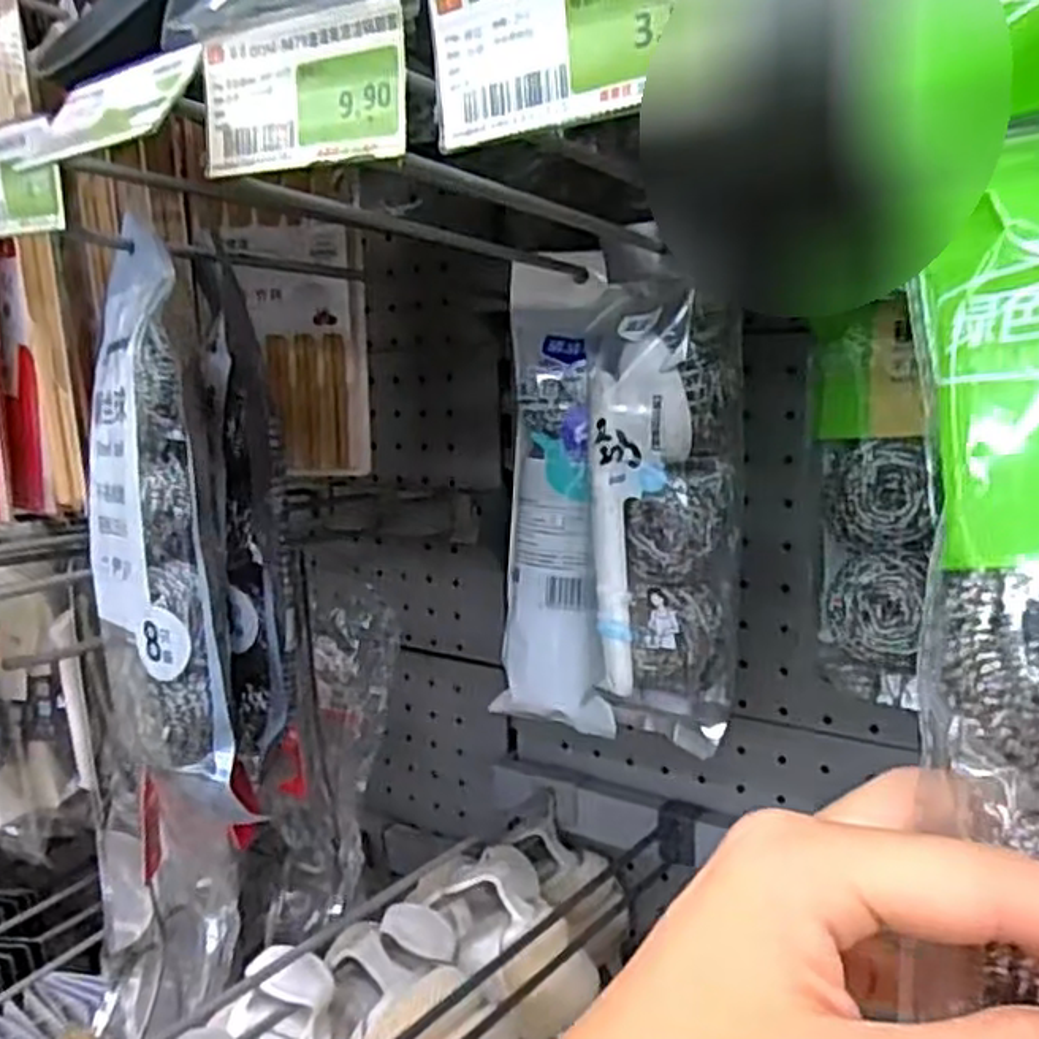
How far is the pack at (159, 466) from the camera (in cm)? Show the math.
Endpoints: (124, 218), (177, 775)
Real size ≈ 25.6 cm
Size in pixels = √((177 - 124)² + (775 - 218)²) = 560 px
Focal length ≈ 940 px
Distance from the camera = focal length × real size / size in pixels = 940 × 25.6 / 560 = 43.0 cm
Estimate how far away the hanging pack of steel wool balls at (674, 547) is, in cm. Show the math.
Endpoints: (671, 283), (677, 746)
Real size ≈ 24.1 cm
Size in pixels = √((677 - 671)² + (746 - 283)²) = 463 px
Distance from the camera = focal length × real size / size in pixels = 940 × 24.1 / 463 = 48.9 cm
